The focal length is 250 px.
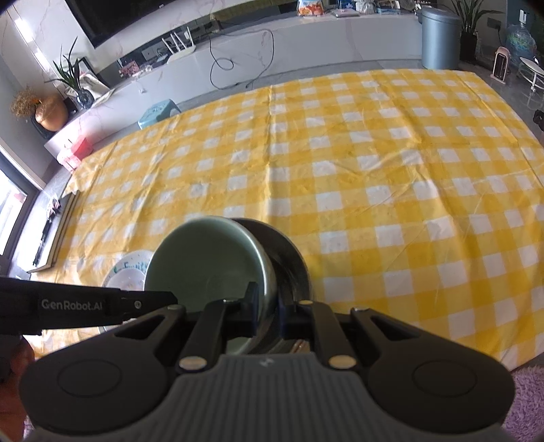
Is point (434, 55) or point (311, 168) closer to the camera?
point (311, 168)

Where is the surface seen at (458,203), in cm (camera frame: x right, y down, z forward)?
(23.4, -3.2, 24.9)

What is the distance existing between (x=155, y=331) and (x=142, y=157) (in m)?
0.514

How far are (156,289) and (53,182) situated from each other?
250.6cm

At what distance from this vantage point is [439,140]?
0.992 feet

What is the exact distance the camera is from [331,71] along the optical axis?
1.224m

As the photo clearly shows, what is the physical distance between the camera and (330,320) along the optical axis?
8.2 cm

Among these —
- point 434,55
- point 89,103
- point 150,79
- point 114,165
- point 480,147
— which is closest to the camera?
point 480,147

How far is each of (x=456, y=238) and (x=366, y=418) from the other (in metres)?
0.274

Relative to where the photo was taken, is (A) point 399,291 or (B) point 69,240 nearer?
(A) point 399,291

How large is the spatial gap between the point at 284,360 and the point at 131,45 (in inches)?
80.45

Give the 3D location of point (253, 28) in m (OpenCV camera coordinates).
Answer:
(-0.089, -1.197, 1.172)

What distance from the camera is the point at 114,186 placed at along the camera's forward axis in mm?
468

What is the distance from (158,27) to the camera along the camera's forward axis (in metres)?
1.180

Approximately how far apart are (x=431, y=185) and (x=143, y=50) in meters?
1.944

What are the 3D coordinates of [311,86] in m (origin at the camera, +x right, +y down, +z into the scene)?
(0.087, -0.289, 0.454)

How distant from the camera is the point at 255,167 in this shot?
368mm

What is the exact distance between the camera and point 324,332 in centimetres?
7.3

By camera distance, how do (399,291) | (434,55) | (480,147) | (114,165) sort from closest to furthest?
1. (399,291)
2. (480,147)
3. (114,165)
4. (434,55)

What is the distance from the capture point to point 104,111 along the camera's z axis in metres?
1.445

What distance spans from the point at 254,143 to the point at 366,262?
25.7cm

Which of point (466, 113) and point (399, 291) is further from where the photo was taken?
point (466, 113)

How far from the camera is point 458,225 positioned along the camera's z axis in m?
0.235
